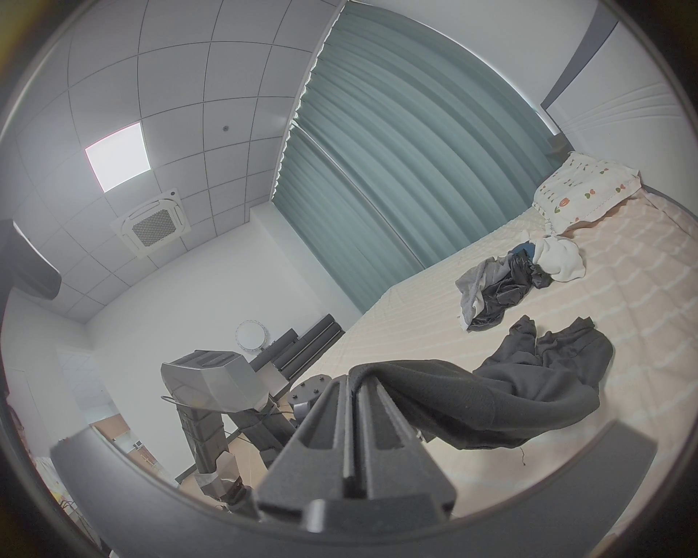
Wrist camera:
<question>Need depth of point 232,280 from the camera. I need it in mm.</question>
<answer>2964 millimetres</answer>
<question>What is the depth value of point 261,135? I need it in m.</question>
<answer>1.945 metres</answer>
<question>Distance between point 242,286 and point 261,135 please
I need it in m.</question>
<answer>2.365 metres</answer>
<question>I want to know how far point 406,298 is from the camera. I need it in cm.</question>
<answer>132.9 centimetres</answer>
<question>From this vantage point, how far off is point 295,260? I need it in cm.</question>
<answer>318.4 centimetres</answer>
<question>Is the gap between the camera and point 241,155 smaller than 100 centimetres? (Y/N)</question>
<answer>N</answer>
